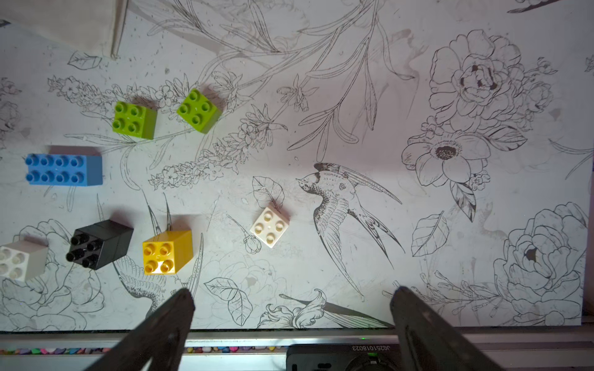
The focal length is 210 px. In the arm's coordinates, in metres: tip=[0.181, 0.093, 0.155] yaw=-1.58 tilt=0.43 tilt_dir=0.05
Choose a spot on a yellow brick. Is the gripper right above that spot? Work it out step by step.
Yellow brick: at (168, 253)
Where the gripper would land: (296, 223)
Offset right in the image ≈ -0.126 m
Offset up in the image ≈ -0.020 m
Image right, in the arm's axes = (cos(yaw), sin(yaw)) = (cos(-1.58), sin(-1.58)) = (-0.009, -1.000)
Image up, in the arm's axes = (-sin(yaw), cos(yaw)) = (1.000, -0.009)
Move = offset right * image right + offset up * image up = -0.126 * (-0.009, -1.000) + (-0.020) * (1.000, -0.009) = (-0.019, 0.126) m
Goal = tip + move = (0.181, 0.093) + (-0.019, 0.126) = (0.162, 0.219) m
Length of the move = sqrt((-0.019)^2 + 0.126^2) = 0.127 m
Lined up (within 0.02 m)? 0.127 >= 0.02, so no
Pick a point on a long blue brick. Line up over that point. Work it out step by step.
Long blue brick: at (52, 169)
Where the gripper would land: (296, 223)
Offset right in the image ≈ -0.264 m
Offset up in the image ≈ 0.056 m
Image right, in the arm's axes = (cos(yaw), sin(yaw)) = (cos(-1.58), sin(-1.58)) = (-0.009, -1.000)
Image up, in the arm's axes = (-sin(yaw), cos(yaw)) = (1.000, -0.009)
Move = offset right * image right + offset up * image up = -0.264 * (-0.009, -1.000) + 0.056 * (1.000, -0.009) = (0.058, 0.263) m
Goal = tip + move = (0.181, 0.093) + (0.058, 0.263) = (0.239, 0.356) m
Length of the move = sqrt(0.058^2 + 0.263^2) = 0.269 m
Lined up before the move (within 0.02 m)? 0.269 >= 0.02, so no
